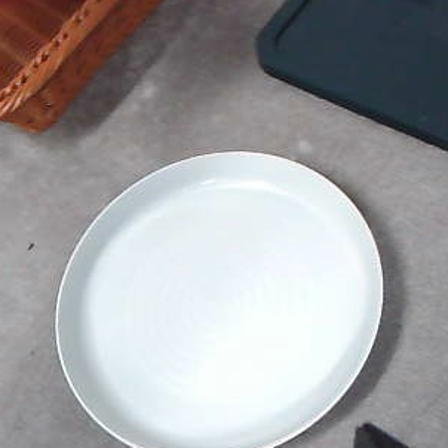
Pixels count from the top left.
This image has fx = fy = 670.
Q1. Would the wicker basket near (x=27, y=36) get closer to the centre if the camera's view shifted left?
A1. yes

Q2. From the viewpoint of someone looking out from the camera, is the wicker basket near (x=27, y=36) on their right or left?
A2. left

